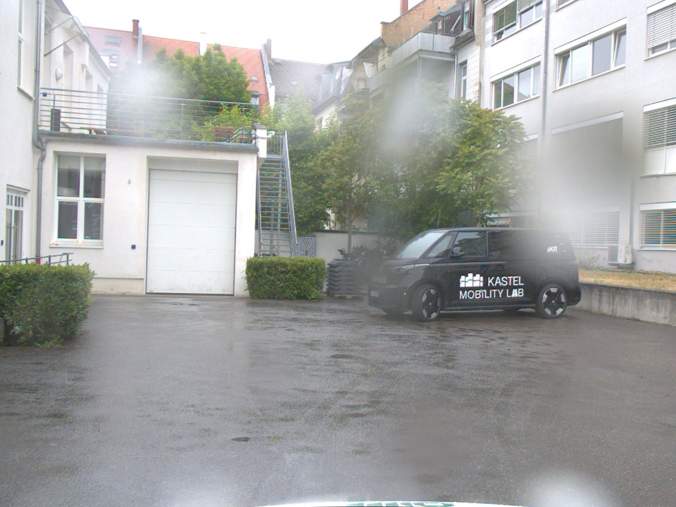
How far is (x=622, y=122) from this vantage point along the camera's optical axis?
23281 millimetres

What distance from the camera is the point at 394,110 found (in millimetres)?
27137

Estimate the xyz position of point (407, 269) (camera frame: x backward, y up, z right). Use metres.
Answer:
(-13.71, -0.31, 1.40)

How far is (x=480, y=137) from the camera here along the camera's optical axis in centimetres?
2615

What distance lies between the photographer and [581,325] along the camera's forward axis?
12711 mm

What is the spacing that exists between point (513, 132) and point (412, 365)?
20160 millimetres

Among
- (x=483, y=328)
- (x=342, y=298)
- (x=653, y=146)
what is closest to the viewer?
(x=483, y=328)

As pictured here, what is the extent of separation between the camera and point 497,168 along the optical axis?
24.6m

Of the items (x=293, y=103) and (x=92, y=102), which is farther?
(x=293, y=103)

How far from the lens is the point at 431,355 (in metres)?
8.98

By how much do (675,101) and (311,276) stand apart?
41.8ft

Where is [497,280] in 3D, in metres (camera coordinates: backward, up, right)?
(-14.19, -0.55, 3.35)

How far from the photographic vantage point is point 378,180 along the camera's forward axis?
2510 centimetres

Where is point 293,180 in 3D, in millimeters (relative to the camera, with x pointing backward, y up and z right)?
(-30363, 3108, -1950)

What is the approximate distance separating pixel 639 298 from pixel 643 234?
28.5ft

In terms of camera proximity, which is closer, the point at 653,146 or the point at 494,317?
the point at 494,317

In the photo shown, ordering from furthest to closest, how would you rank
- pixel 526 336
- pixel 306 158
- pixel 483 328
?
pixel 306 158 → pixel 483 328 → pixel 526 336

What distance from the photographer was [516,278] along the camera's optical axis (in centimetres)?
1421

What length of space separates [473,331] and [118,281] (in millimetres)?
10812

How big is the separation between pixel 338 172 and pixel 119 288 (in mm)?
11694

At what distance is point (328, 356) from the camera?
8455 millimetres

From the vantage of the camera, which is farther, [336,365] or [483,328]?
[483,328]

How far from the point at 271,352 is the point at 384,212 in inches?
788
